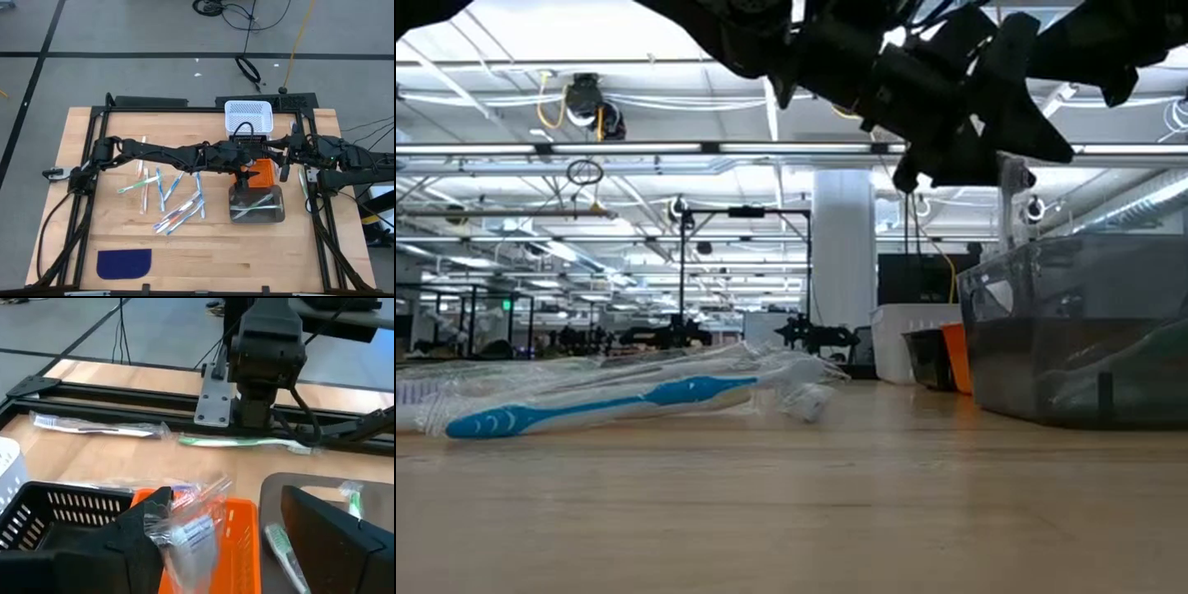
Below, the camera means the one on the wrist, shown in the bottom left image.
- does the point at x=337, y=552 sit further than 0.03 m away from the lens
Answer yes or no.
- Yes.
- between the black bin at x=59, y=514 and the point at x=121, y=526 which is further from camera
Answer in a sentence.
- Of the black bin at x=59, y=514 and the point at x=121, y=526, the one with the larger depth is the black bin at x=59, y=514.
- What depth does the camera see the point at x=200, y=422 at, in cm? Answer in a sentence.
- The depth of the point at x=200, y=422 is 37.8 cm.
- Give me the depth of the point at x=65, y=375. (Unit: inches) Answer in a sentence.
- Measured from the camera, the point at x=65, y=375 is 19.6 in away.
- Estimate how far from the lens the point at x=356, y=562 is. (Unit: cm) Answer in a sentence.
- The z-distance from the camera to the point at x=356, y=562 is 6.2 cm.
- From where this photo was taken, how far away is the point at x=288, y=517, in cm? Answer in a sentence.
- The point at x=288, y=517 has a depth from the camera of 9.7 cm.
